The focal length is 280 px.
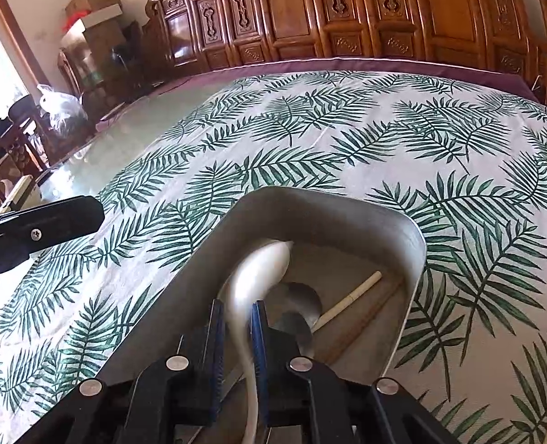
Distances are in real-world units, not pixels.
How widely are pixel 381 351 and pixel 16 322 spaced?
0.398m

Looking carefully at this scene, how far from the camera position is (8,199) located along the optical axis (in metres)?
0.375

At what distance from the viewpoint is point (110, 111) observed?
1.400 m

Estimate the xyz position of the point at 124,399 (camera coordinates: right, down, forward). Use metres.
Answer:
(-0.041, 0.050, 0.059)

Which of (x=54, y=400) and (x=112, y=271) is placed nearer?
(x=54, y=400)

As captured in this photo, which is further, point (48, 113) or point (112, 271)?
point (48, 113)

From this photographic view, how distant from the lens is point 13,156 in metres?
0.741

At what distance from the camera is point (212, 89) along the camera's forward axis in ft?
2.046

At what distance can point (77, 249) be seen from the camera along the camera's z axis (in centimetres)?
29.2

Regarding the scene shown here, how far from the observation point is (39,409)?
5.48 inches

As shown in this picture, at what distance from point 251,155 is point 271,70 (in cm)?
88.5

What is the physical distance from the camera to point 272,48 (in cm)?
114.8

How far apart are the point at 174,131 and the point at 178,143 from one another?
68 millimetres

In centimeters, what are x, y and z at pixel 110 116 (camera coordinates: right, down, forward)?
(-85.9, -59.5, 125.9)

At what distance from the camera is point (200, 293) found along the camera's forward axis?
16.7 cm

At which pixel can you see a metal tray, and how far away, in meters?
[411, 252], 0.145 meters

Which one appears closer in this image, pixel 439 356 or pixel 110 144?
pixel 439 356

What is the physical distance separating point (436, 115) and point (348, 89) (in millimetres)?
164

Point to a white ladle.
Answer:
(261, 265)
